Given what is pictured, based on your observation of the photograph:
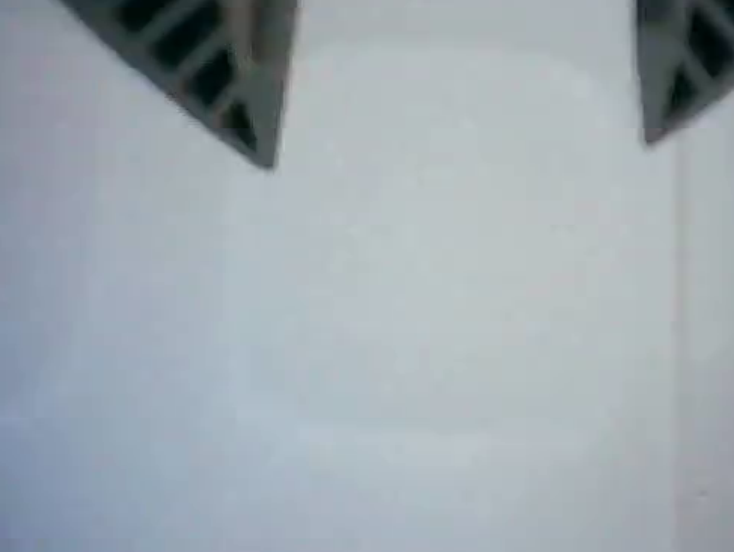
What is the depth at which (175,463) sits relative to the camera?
0.206 m

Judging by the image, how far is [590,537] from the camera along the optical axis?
207 millimetres

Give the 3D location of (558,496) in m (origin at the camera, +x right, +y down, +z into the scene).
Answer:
(0.057, 0.066, 0.205)

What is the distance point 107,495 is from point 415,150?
136 millimetres

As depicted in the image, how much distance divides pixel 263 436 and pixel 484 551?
0.076 m

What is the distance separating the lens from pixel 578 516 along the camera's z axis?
20.6 cm

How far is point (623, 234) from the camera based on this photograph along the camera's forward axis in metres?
0.187

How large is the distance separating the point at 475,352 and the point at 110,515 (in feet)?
0.392

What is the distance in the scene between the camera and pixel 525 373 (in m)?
0.197

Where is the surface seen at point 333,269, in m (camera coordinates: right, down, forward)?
(-0.009, -0.002, 0.191)

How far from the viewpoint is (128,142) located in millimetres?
185

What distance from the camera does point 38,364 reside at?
200 mm

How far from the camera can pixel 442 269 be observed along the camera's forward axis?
190 mm

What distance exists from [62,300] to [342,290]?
78mm

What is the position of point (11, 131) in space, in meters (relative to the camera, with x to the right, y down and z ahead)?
(-0.095, -0.038, 0.186)

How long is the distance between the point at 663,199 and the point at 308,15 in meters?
0.107

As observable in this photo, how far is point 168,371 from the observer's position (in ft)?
0.655

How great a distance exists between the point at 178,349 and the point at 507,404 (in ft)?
0.315
